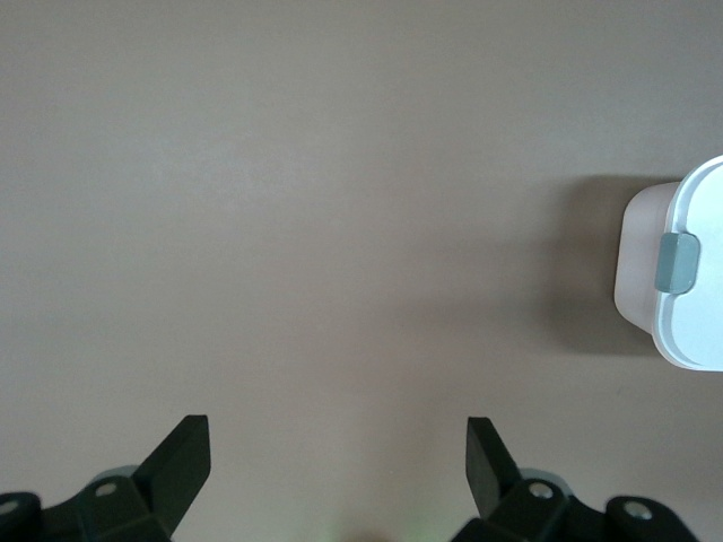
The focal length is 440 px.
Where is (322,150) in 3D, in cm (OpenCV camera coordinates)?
(-5.9, -17.2, 60.3)

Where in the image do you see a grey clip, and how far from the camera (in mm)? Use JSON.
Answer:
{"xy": [678, 261], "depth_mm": 464}

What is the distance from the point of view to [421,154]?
0.603 m

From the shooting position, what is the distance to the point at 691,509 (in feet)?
2.276

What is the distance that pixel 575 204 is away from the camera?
0.612m

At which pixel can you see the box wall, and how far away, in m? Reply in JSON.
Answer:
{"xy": [639, 265], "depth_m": 0.548}

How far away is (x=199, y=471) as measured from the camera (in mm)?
144

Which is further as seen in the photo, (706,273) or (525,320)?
(525,320)

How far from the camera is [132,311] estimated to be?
2.116 feet

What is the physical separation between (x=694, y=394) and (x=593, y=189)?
0.356 m

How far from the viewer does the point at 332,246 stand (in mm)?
626

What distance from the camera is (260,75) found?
58.6 cm

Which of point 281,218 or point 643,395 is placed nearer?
point 281,218

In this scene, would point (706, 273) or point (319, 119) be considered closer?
point (706, 273)

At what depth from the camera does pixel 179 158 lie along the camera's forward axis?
0.606 meters

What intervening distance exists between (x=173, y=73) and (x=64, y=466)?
626mm

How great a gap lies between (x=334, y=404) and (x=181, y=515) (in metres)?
0.554

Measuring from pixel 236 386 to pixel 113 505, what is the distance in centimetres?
59.3

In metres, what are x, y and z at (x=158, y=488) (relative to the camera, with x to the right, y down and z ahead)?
(-0.056, 0.057, 0.117)
